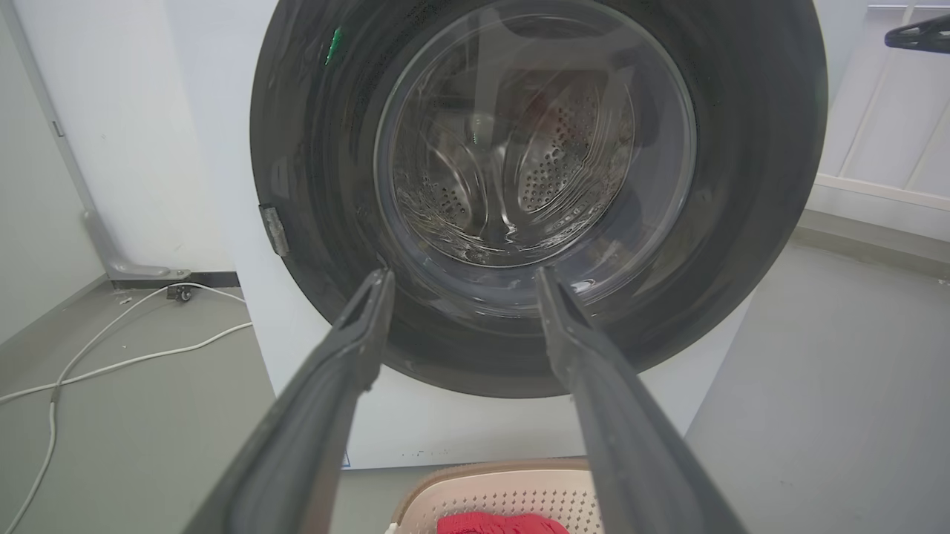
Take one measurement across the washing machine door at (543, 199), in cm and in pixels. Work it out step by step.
Actual size: about 49.2 cm
Edge pixels: (259, 199), (807, 199)
Apparent size = 807 - 259 = 548 px
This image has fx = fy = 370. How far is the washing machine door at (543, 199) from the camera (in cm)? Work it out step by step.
Depth = focal length * actual size / apparent size = 370 * 49.2 / 548 = 33.2 cm
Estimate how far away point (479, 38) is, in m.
0.305
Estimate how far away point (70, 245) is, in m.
0.874
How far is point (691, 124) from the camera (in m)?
0.320
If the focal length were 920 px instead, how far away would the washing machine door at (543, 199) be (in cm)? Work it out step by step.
Depth = focal length * actual size / apparent size = 920 * 49.2 / 548 = 82.6 cm
